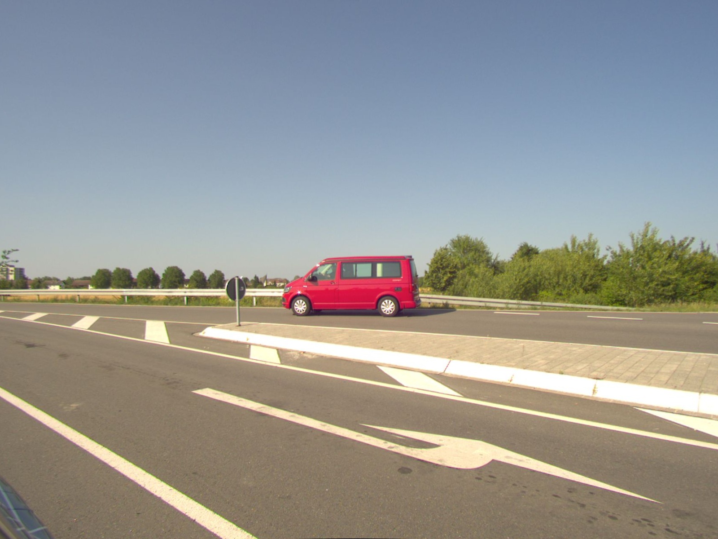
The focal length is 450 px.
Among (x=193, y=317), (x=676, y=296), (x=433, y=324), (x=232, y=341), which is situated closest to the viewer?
(x=232, y=341)

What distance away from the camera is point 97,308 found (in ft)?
69.7

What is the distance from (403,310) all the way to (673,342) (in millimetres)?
7164

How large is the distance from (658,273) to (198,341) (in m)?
29.1

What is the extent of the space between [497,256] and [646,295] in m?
38.9

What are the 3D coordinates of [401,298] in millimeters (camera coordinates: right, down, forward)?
(1393, 917, 14583)

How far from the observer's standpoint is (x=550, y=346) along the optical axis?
7.88 meters

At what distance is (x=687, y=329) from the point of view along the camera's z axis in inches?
447

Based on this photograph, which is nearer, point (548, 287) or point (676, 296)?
point (676, 296)

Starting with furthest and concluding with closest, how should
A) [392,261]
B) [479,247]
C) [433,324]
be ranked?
1. [479,247]
2. [392,261]
3. [433,324]

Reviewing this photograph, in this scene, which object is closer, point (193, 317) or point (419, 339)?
point (419, 339)

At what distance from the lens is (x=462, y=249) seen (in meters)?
68.5

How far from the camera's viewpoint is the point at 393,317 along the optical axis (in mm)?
14859

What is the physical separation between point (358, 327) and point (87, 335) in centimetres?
705

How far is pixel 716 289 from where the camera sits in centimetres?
3179

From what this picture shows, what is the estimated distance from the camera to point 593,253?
1452 inches

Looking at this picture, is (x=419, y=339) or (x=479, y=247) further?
(x=479, y=247)

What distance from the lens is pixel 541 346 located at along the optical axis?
801 centimetres

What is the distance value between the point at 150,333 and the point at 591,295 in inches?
1139

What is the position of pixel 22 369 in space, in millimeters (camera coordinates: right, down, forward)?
(-5526, 1596, 7322)

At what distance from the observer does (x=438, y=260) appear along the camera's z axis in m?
34.1

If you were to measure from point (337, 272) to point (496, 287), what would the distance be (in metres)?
19.0

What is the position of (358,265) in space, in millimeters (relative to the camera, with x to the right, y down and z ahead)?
(-12, -125, 14798)
